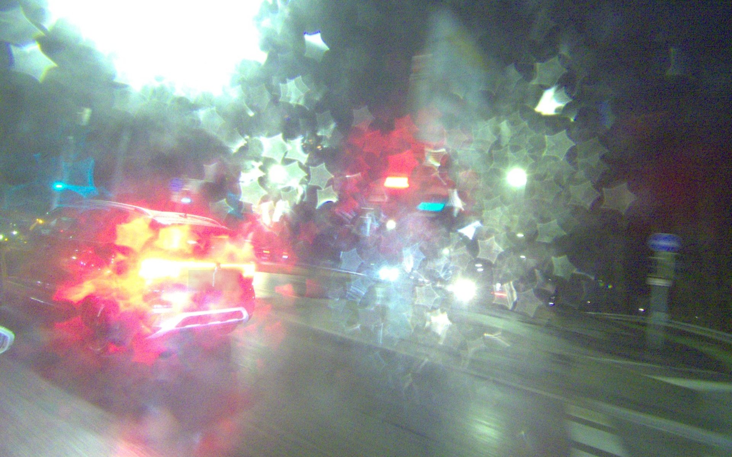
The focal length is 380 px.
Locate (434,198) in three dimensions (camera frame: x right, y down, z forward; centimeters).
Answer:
(132, -77, 747)

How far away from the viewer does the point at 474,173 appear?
7.77 m

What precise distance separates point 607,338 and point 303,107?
1569 centimetres

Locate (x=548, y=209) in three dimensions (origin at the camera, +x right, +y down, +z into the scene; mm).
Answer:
(15412, -2429, 32045)

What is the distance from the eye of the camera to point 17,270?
15.7 feet

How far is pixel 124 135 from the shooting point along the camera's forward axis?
1310 centimetres

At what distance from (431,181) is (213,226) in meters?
3.97

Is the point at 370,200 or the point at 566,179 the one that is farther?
the point at 566,179

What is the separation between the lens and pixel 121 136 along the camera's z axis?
12919 mm

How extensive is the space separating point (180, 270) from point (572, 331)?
14.4 meters

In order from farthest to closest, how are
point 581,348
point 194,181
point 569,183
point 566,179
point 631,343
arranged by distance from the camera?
point 569,183 → point 566,179 → point 194,181 → point 631,343 → point 581,348

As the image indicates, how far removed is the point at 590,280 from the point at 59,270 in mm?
43445

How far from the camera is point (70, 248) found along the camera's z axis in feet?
14.1

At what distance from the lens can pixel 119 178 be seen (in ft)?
42.7

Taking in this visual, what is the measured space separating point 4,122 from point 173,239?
40.6 m

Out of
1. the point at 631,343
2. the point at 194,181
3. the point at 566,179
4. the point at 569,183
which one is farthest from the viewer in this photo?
the point at 569,183

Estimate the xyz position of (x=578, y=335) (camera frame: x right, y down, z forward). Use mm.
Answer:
(7540, 3347, 13460)

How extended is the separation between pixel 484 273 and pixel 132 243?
616 cm

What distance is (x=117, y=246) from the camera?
3.92 m

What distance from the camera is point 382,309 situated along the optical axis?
35.4 feet

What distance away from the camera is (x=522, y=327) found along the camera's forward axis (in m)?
12.6

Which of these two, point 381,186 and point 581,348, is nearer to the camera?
point 581,348
